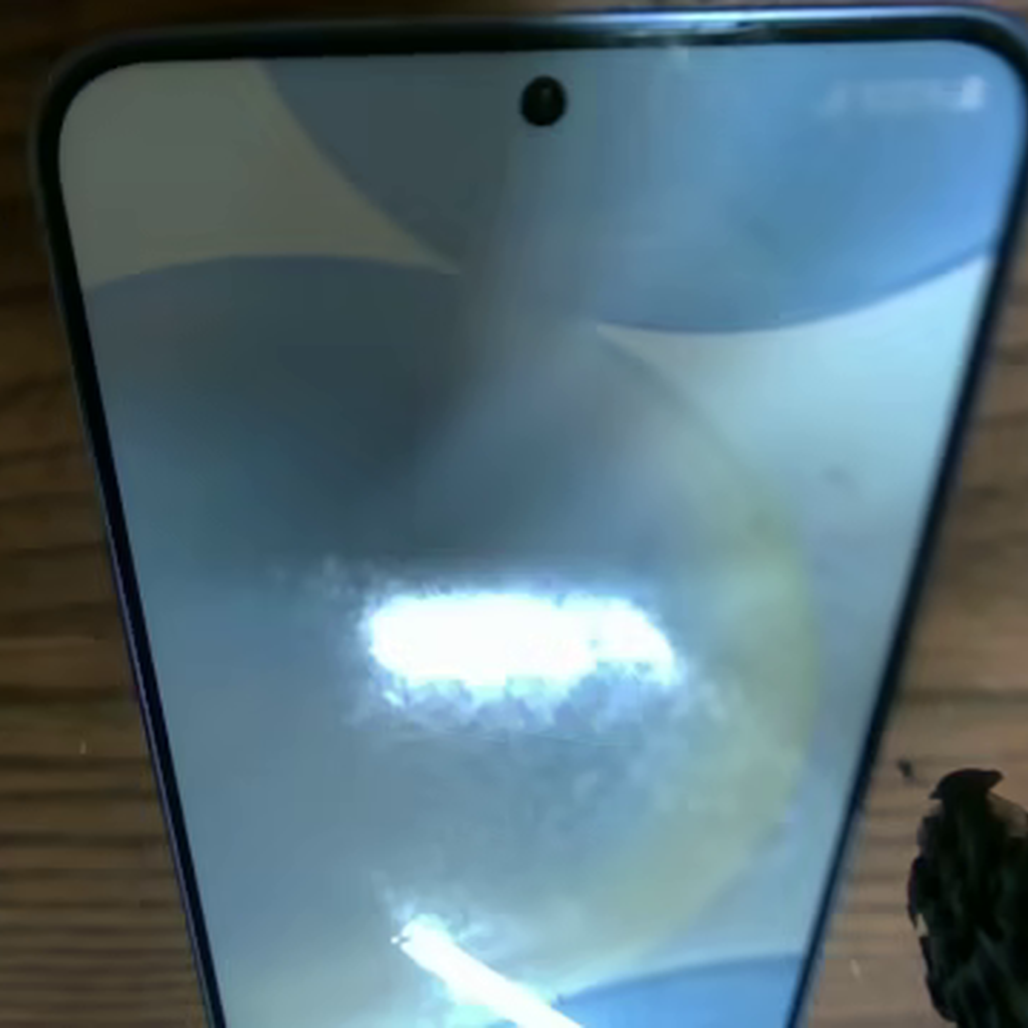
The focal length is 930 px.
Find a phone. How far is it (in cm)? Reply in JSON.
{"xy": [532, 284], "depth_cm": 7.5}
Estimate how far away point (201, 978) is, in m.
0.121
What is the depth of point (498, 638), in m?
0.092
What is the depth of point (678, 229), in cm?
7.3
